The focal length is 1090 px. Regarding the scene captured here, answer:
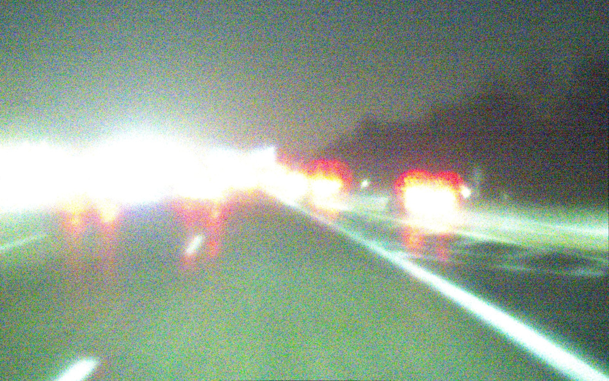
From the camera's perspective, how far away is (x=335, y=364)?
28.9 ft

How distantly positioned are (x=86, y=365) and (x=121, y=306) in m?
4.10

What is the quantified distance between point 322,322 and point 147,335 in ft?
7.05

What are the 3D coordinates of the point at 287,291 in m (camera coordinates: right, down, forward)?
(-0.20, 1.33, 13.84)

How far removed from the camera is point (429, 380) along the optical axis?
8.05 metres

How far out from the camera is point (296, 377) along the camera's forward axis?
8226 millimetres

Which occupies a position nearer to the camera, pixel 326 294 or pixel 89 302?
pixel 89 302

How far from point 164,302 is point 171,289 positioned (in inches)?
53.3

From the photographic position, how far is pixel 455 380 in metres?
8.08

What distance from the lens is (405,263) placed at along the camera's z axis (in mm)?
19221

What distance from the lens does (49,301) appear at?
1298cm

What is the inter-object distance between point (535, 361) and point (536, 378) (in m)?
0.77

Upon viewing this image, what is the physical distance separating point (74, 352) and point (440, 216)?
118 feet

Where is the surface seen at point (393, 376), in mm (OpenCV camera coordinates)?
(689, 1425, 8232)

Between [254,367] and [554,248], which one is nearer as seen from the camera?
[254,367]

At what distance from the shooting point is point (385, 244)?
23672mm

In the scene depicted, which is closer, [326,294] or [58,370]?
[58,370]

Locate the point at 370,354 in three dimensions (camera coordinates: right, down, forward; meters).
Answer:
(0.58, 1.41, 9.23)

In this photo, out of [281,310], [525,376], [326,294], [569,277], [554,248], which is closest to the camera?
[525,376]

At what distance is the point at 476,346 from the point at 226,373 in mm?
2571

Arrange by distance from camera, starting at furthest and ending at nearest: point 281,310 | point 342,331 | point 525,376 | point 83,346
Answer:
1. point 281,310
2. point 342,331
3. point 83,346
4. point 525,376

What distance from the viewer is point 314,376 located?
8251 millimetres

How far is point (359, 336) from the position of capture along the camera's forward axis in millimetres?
10232
